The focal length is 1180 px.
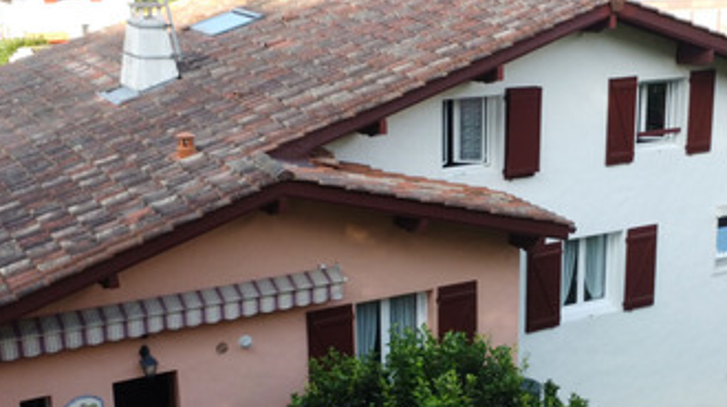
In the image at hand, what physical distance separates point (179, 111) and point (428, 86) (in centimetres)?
326

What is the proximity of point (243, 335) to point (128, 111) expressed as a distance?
467cm

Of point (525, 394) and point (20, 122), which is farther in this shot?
point (20, 122)

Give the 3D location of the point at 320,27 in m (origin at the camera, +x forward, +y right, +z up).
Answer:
(17.41, -0.59, 2.53)

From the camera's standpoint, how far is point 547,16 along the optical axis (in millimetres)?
14942

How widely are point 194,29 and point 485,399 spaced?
1060 cm

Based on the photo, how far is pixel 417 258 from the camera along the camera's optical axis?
1318cm

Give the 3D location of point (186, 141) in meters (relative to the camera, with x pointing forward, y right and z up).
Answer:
(13.23, -1.89, 0.66)

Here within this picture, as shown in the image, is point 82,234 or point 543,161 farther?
point 543,161

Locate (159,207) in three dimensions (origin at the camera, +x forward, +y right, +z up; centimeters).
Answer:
(1182, -194, -5)

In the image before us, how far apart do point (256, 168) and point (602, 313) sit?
21.5ft

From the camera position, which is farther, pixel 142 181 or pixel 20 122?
pixel 20 122

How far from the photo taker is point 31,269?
1121 cm

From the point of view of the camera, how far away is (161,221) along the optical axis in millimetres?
11460

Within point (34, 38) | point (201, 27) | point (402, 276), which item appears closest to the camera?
point (402, 276)

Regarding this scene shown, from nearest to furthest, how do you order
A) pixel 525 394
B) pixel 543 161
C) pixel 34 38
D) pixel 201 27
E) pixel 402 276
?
pixel 525 394 → pixel 402 276 → pixel 543 161 → pixel 201 27 → pixel 34 38

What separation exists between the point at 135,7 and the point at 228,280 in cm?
603

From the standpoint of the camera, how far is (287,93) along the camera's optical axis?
1468 cm

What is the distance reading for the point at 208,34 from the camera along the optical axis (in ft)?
62.3

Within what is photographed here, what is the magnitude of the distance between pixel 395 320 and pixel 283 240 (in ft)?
6.14

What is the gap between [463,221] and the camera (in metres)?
12.6

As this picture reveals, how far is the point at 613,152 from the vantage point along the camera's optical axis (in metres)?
16.3

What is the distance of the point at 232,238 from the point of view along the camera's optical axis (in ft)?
40.1
